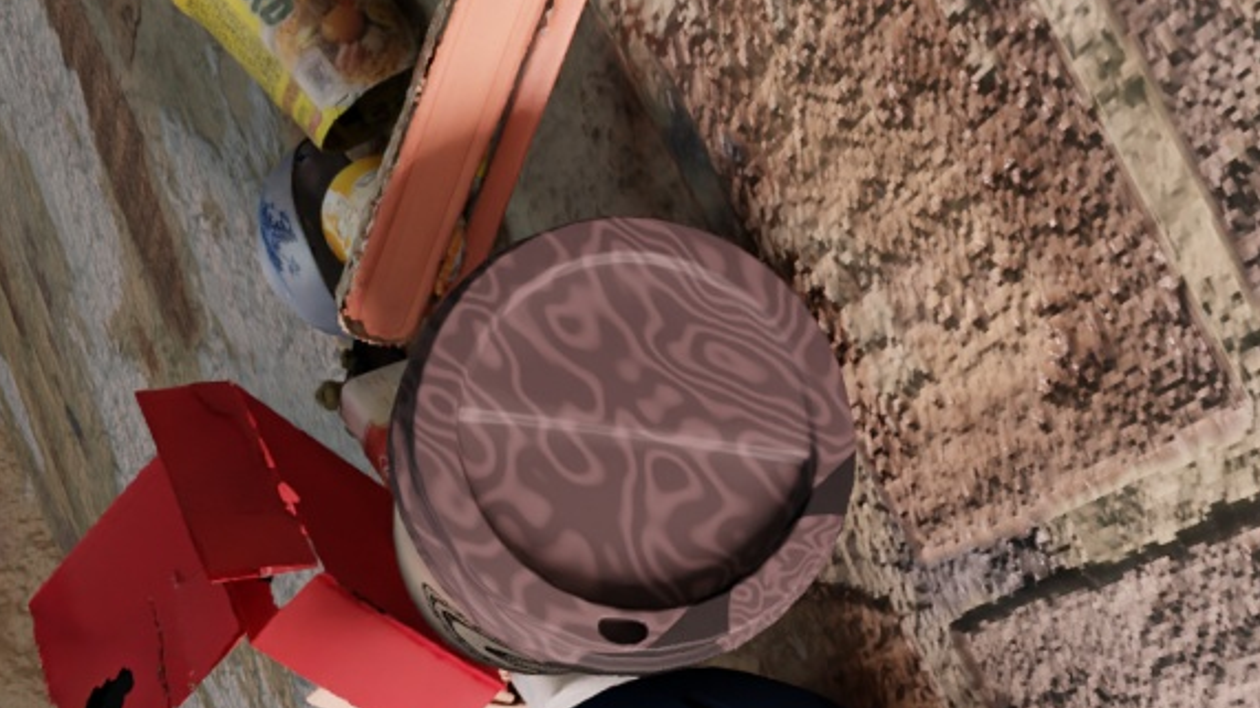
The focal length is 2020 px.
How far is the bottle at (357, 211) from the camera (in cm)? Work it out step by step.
Endpoints: (335, 175), (438, 284)
Physical size: about 7.6 cm
Size in pixels = sqrt((438 - 335)^2 + (284 - 175)^2) = 150 px
Depth = focal length * physical size / size in pixels = 2020 * 7.6 / 150 = 102.3 cm
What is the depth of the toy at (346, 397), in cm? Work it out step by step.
Endpoints: (396, 347), (372, 465)
Physical size: about 7.0 cm
Size in pixels = sqrt((396 - 372)^2 + (465 - 347)^2) = 120 px
Depth = focal length * physical size / size in pixels = 2020 * 7.0 / 120 = 117.8 cm
